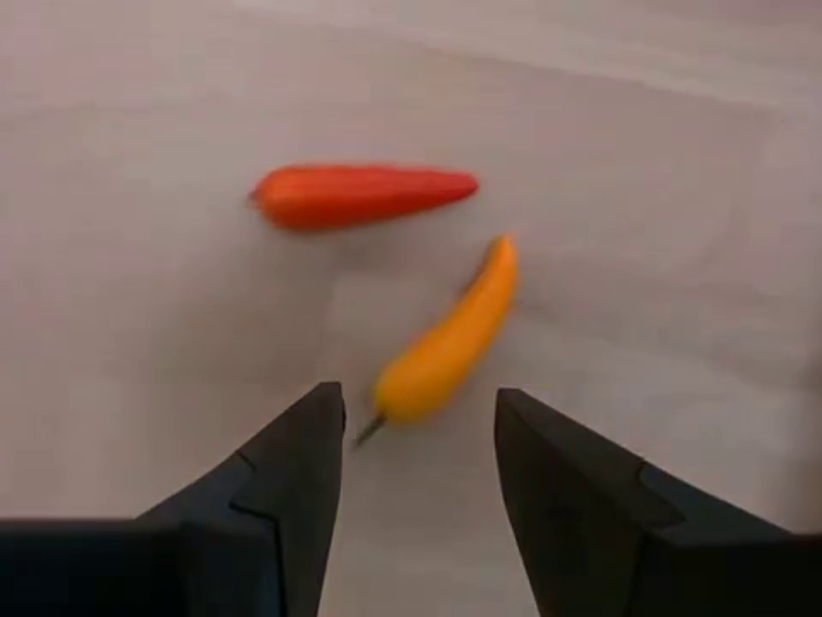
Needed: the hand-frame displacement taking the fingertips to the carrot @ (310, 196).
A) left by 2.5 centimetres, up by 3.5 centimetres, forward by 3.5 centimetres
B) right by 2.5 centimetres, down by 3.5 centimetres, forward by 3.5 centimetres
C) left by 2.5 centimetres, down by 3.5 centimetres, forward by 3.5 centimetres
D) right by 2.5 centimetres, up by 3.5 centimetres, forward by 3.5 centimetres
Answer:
A
